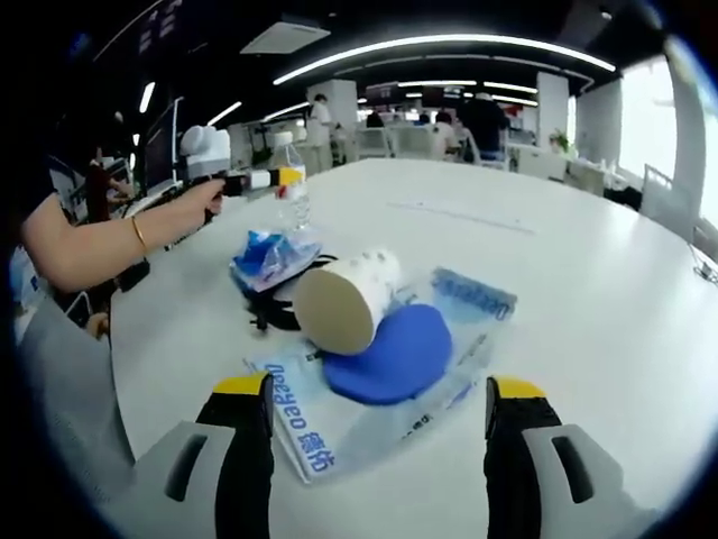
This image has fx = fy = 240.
- Need depth of the point at x=539, y=347 from the camera.
[A] 27 centimetres
[B] 17 centimetres
- B
- Who's farther from the camera here, the point at x=443, y=108 or the point at x=355, y=158?
[A] the point at x=443, y=108
[B] the point at x=355, y=158
- B
- The point at x=367, y=179 or the point at x=186, y=273: which one is nearer the camera?
[A] the point at x=367, y=179
[B] the point at x=186, y=273
- B
- Estimate the camera's range to the point at x=360, y=87.
[A] 466 centimetres
[B] 223 centimetres
- A
- What's the depth to the point at x=562, y=281?
[A] 35 centimetres
[B] 23 centimetres
[C] 53 centimetres
- B
- I'm wondering how far the point at x=367, y=179 is from the point at x=539, y=347.
[A] 64 centimetres
[B] 127 centimetres
- A
- Measure the straight-line distance from the point at x=186, y=273 to the point at x=355, y=158.
[A] 175 centimetres
[B] 339 centimetres
[C] 658 centimetres
[D] 90 centimetres
- B
